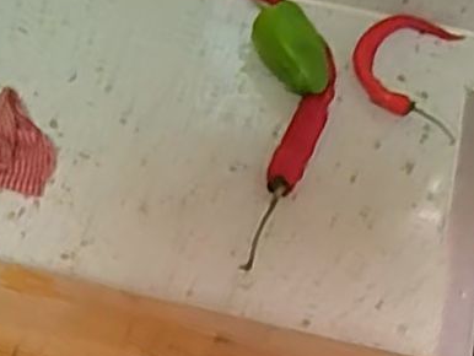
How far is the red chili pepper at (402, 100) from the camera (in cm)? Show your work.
Edges: (372, 24), (453, 142)
Actual span ≈ 9.7 cm
Apparent span = √((453 - 372)² + (142 - 24)²) = 143 px
Focal length ≈ 850 px
Distance = focal length · actual span / apparent span = 850 · 9.7 / 143 = 57.7 cm
